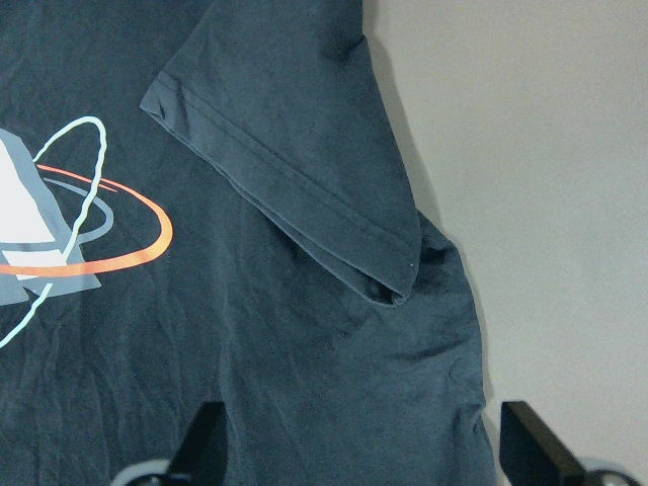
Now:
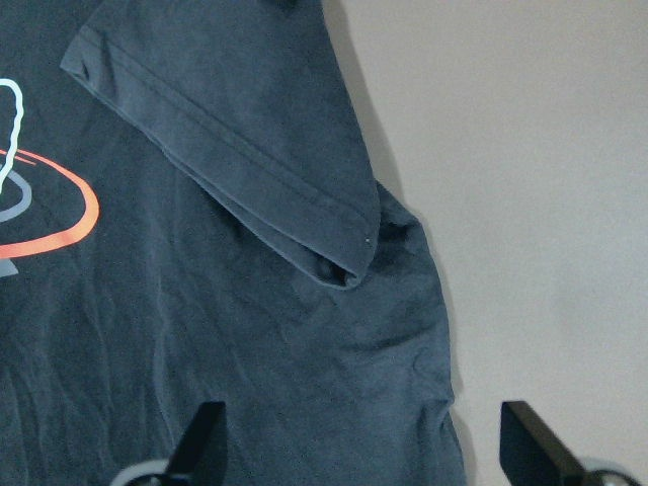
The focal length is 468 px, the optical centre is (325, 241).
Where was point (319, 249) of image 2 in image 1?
[369, 272]
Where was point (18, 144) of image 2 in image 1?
[102, 174]
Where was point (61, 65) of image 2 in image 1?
[140, 105]
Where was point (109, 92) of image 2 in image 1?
[183, 130]
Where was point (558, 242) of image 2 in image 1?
[580, 266]
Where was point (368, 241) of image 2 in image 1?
[411, 265]
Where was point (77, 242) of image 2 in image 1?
[153, 260]
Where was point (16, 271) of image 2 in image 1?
[100, 285]
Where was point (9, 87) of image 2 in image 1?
[94, 124]
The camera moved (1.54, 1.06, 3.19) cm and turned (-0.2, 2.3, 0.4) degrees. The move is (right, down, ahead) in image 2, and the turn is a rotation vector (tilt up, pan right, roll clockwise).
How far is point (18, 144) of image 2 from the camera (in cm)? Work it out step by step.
Match in image 1: (102, 174)
Lens distortion: small
Without the rotation = (102, 174) rotated by (0.2, -2.3, -0.4) degrees = (78, 173)
Disparity in x = 78 − 18 = 60 px
Pixels from centre = 78 − 325 = -247 px
Depth = (focal length × move right − pixels from centre × move ahead) / disparity = (468 × 1.54 − (-247) × 3.19) / 60 = (720.72 − (-787.93)) / 60 = 1508.65 / 60 = 25.1 cm
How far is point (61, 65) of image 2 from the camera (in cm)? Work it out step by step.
Match in image 1: (140, 105)
Lens distortion: small
Without the rotation = (140, 105) rotated by (0.2, -2.3, -0.4) degrees = (117, 102)
Disparity in x = 117 − 61 = 56 px
Pixels from centre = 117 − 325 = -208 px
Depth = (focal length × move right − pixels from centre × move ahead) / disparity = (468 × 1.54 − (-208) × 3.19) / 56 = (720.72 − (-663.52)) / 56 = 1384.24 / 56 = 24.7 cm
